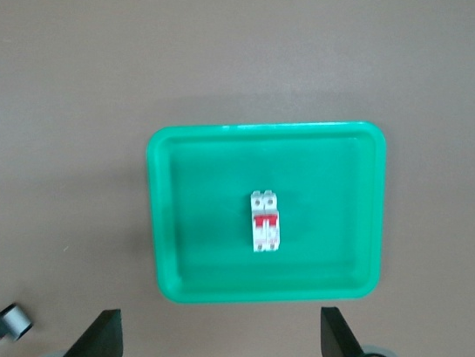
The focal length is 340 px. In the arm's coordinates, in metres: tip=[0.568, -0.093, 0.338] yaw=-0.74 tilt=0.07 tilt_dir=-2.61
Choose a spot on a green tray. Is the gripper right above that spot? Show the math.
Green tray: at (159, 243)
Where the gripper would land: (238, 188)
Gap right in the picture ≈ -0.120 m
Gap up in the picture ≈ -0.078 m
Picture right, in the arm's axes = (cos(yaw), sin(yaw)) = (cos(-0.74), sin(-0.74)) = (0.738, -0.674)
Picture up, in the arm's axes = (-sin(yaw), cos(yaw)) = (0.674, 0.738)
Move = gap right * picture right + gap up * picture up = -0.120 * (0.738, -0.674) + (-0.078) * (0.674, 0.738) = (-0.141, 0.023) m
New position = tip + move = (0.568, -0.093) + (-0.141, 0.023) = (0.427, -0.070) m
Distance to move = sqrt((-0.141)^2 + 0.023^2) = 0.143 m
Lined up (within 0.02 m)? 0.143 >= 0.02, so no
